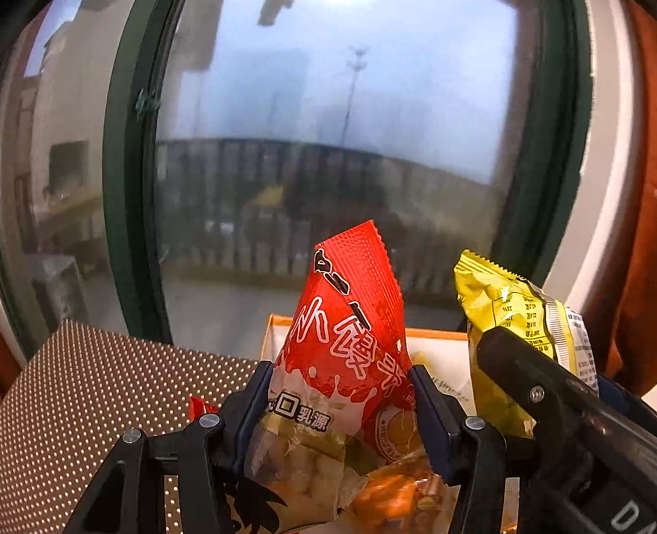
Q: Where in the image do you see the yellow packet, and how far from the camera (in millimeters)? Write "missing" for anything that's not in the picture.
A: (504, 311), 108 millimetres
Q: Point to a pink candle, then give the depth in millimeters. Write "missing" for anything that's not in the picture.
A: missing
Q: i need the depth for the surface at (162, 335)
(in millimeters)
A: 571 millimetres
